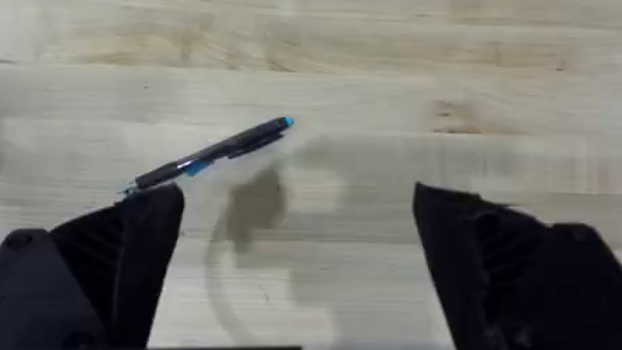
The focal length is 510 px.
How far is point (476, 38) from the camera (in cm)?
42.2
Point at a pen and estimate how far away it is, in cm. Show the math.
Position in the image: (208, 158)
Endpoints: (123, 193), (293, 122)
Size in the image = √((293 - 123)² + (193 - 122)²) = 184 px
Actual size ≈ 14.6 cm
Depth = focal length × actual size / size in the image = 510 × 14.6 / 184 = 40.5 cm
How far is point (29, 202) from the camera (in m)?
0.403
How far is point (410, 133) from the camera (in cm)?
41.5
